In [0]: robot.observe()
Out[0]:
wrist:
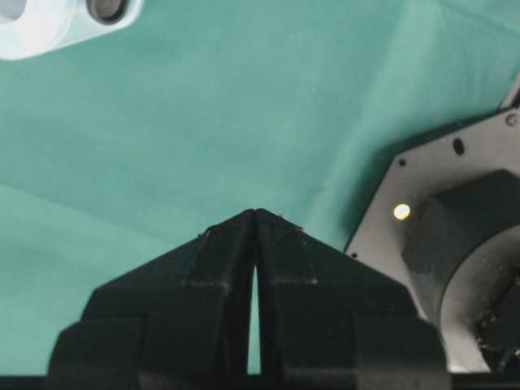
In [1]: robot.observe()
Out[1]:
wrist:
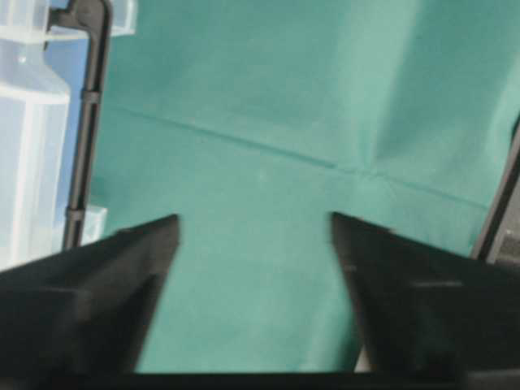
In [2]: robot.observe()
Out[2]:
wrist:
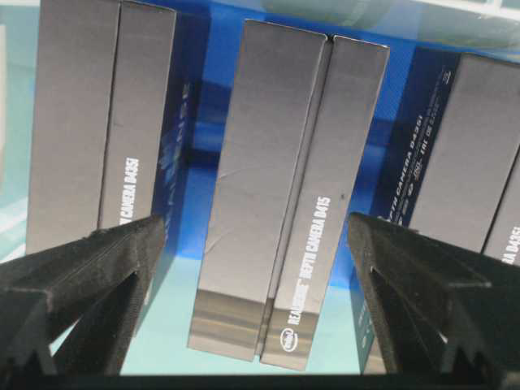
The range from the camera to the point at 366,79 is 19.5 cm.
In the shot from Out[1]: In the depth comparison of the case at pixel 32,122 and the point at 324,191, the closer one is the case at pixel 32,122.
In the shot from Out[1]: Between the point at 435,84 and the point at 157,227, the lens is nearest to the point at 157,227.
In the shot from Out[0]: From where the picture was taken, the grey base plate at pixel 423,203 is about 37.8 cm away.
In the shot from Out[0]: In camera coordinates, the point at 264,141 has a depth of 38.6 cm.
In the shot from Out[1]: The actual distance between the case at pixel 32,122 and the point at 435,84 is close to 25.1 cm.
